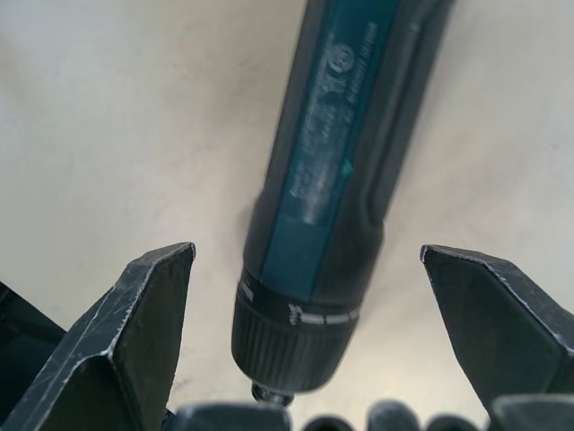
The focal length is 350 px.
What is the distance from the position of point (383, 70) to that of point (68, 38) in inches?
4.07

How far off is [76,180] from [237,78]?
6.9cm

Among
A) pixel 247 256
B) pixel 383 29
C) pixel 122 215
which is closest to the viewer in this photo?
pixel 383 29

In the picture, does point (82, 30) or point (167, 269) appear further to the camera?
point (82, 30)

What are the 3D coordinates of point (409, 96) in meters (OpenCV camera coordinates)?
(0.028, -0.028, 0.082)

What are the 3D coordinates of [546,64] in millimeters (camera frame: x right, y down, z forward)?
(72, -42, 98)

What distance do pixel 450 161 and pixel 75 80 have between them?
0.12m

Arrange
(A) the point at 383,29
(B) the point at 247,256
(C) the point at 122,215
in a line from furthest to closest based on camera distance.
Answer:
(C) the point at 122,215 → (B) the point at 247,256 → (A) the point at 383,29

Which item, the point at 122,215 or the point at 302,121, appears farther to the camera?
the point at 122,215

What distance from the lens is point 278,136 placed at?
0.291ft

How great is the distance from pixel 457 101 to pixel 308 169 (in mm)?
54

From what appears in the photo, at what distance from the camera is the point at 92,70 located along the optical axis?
0.12 metres

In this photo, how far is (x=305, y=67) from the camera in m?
0.08

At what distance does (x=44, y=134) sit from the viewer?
0.402 feet

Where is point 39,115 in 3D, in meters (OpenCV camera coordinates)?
(-0.087, -0.035, 0.121)

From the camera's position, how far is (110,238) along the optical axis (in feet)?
0.42

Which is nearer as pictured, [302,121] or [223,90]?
[302,121]

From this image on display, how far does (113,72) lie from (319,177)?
8.1cm

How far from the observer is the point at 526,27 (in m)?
0.10

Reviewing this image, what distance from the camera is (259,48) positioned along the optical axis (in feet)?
0.35

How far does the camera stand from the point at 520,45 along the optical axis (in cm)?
9.7

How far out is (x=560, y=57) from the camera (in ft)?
0.32

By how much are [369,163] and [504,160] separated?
0.166 ft
